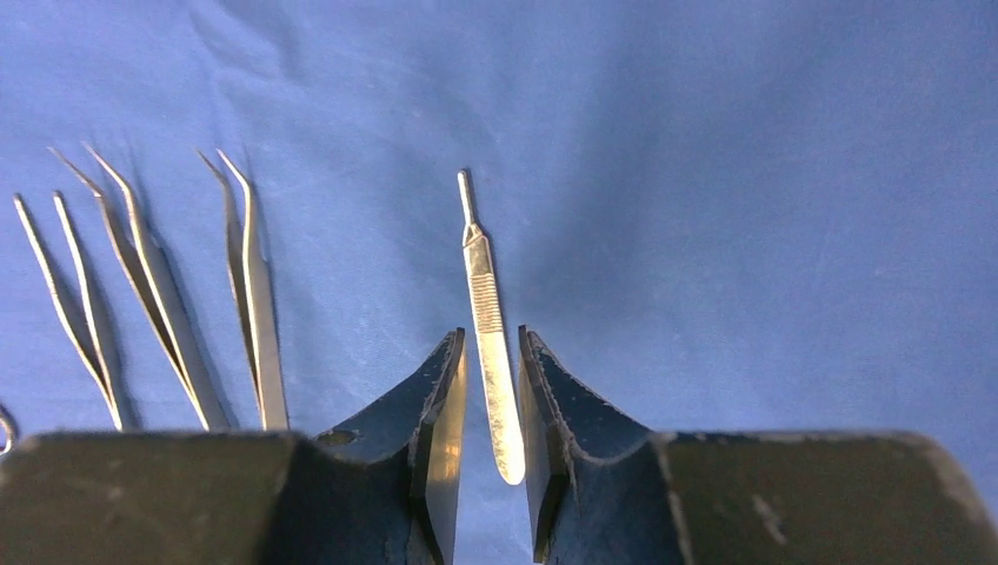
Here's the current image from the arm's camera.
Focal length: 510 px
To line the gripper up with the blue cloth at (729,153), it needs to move 6.8 centimetres to the right.
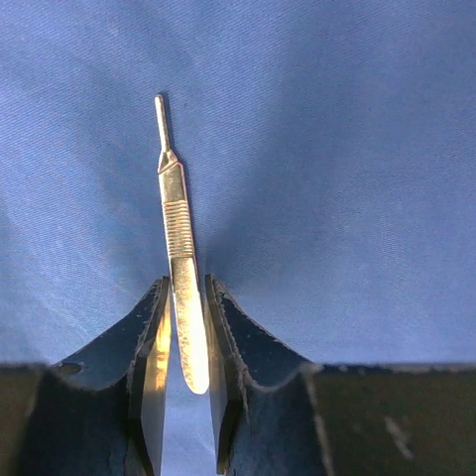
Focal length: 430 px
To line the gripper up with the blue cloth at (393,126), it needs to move 6.0 centimetres to the right.
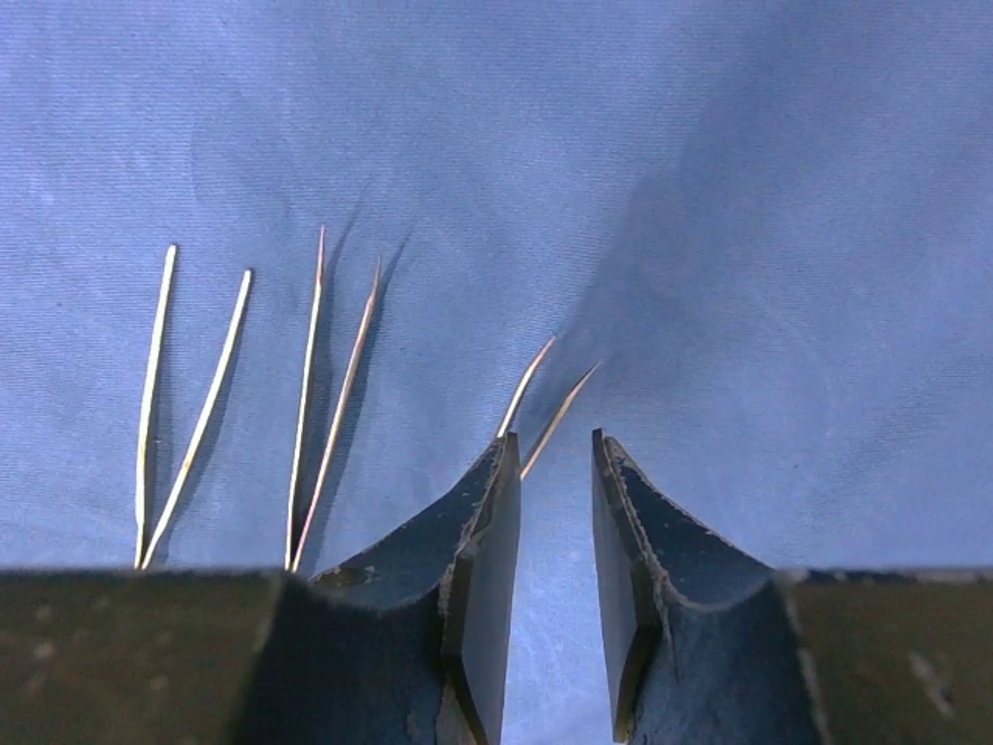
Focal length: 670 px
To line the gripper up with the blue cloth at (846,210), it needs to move 6.5 centimetres to the right.
